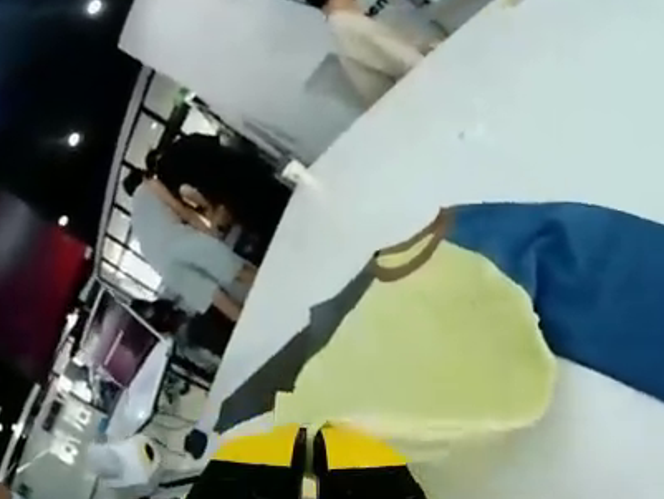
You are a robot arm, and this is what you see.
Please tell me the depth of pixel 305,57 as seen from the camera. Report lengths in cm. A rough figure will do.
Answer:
~246 cm
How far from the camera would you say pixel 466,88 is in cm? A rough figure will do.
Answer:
~59 cm
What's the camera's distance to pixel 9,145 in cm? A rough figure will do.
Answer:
~210 cm
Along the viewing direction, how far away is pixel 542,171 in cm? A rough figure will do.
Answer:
~32 cm
